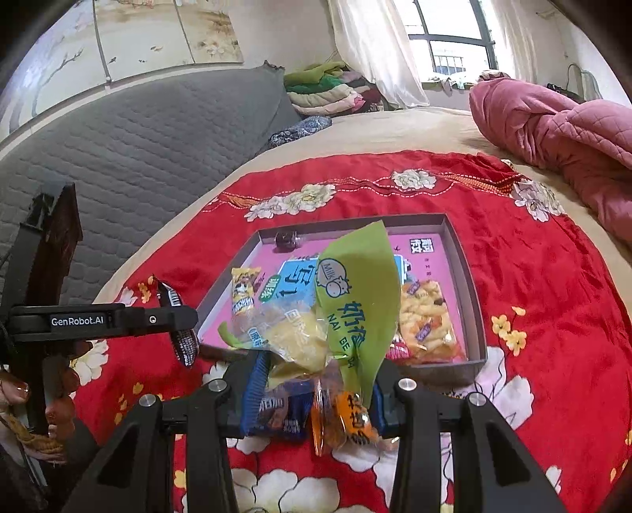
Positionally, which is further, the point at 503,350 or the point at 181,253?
the point at 181,253

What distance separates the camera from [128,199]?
1.839 feet

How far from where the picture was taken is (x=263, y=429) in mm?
167

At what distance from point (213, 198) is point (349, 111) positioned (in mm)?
1417

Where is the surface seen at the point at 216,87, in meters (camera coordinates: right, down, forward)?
(-0.477, -0.930, 0.852)

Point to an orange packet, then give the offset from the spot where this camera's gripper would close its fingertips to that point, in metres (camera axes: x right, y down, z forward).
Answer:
[348, 418], offset (0.023, 0.062, 0.016)

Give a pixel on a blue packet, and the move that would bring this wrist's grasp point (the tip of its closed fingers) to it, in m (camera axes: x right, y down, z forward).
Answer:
(283, 410), offset (-0.024, 0.065, 0.033)

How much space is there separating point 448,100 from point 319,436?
3.002 m

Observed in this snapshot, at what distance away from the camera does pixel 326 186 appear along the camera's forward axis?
509mm

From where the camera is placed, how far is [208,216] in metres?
0.567

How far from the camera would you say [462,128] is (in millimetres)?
741

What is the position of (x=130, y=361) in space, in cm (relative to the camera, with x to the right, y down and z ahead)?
(-25.8, 12.1, 25.5)

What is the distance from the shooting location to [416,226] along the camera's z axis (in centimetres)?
31.6

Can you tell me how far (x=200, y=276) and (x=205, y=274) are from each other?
1.2 centimetres

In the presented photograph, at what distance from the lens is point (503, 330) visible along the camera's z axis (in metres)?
0.173

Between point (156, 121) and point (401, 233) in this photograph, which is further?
point (156, 121)

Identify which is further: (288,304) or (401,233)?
(401,233)

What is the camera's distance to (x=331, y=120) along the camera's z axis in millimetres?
1381

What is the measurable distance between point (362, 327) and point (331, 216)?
13.36 inches
